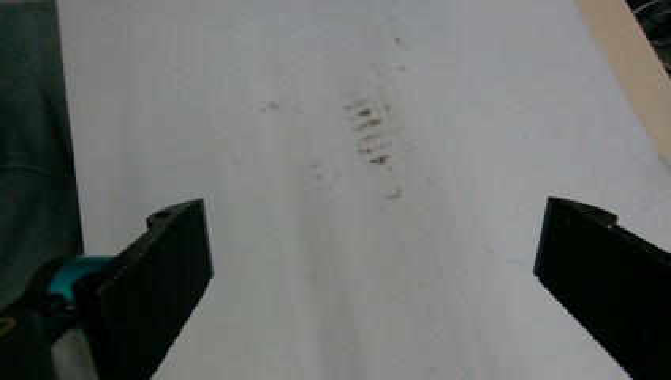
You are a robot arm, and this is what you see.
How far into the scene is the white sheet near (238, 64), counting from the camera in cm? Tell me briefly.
Somewhere near 30.3 centimetres.
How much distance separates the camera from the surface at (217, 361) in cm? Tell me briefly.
It's about 24.1 centimetres away.
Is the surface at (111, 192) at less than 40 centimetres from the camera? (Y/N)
Y.
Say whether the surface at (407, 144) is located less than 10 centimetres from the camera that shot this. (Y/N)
N.
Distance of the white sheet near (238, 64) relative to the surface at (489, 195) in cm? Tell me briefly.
Estimated: 24.8 centimetres.
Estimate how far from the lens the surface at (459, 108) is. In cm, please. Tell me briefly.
It's 31.3 centimetres away.
